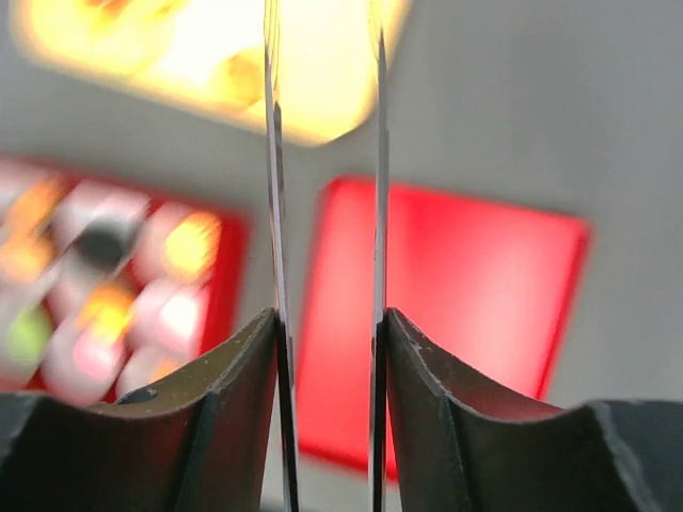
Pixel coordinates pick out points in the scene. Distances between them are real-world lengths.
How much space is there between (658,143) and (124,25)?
1.333ft

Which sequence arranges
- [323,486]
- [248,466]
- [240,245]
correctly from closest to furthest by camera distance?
[248,466] → [240,245] → [323,486]

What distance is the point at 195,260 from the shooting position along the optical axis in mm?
343

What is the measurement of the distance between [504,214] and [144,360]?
321 mm

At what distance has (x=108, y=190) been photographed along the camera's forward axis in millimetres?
360

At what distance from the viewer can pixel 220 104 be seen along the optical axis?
33.0cm

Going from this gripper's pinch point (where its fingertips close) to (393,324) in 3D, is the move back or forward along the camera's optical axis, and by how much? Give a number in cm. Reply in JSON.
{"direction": "back", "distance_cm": 2.4}

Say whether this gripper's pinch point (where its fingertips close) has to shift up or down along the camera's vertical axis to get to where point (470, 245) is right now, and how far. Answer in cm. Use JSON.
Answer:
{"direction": "up", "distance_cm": 3.1}

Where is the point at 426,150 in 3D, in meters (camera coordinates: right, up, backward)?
(0.063, 0.081, -0.309)

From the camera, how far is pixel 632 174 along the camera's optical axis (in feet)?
0.941

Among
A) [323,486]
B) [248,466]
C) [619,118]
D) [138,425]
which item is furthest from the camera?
[323,486]

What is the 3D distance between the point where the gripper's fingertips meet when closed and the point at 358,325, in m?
0.195

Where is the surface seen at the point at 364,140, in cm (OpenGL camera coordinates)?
(1.7, 9.0, -31.6)

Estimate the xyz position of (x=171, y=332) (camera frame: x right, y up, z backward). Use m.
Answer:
(-0.146, -0.062, -0.356)

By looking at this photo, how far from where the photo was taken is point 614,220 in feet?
0.963

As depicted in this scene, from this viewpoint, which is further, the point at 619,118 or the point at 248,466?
the point at 619,118

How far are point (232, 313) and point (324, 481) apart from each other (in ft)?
0.567

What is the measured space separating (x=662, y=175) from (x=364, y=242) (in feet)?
0.695

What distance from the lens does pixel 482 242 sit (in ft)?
1.024

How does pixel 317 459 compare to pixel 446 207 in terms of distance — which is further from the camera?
pixel 317 459

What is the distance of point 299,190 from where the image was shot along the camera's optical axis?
13.05 inches

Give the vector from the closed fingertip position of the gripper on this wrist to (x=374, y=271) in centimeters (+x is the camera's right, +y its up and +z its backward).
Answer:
(2.9, 1.1, -18.0)

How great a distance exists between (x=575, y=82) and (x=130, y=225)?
357 millimetres

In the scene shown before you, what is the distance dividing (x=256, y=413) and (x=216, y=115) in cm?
28.9

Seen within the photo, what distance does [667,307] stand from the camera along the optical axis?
0.972 feet

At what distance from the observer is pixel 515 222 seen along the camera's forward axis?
30.5 cm

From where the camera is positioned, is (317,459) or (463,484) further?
(317,459)
